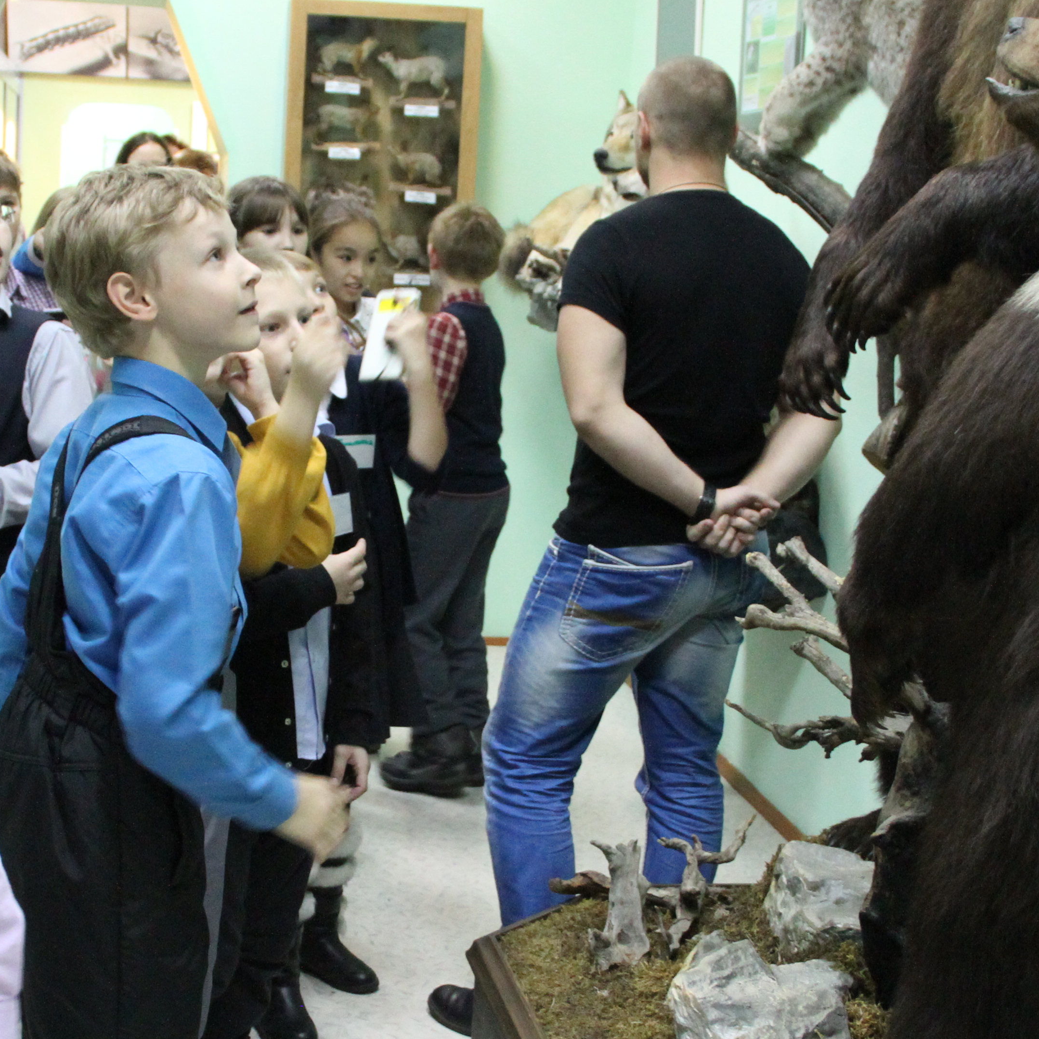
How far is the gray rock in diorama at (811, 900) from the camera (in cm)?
265.0
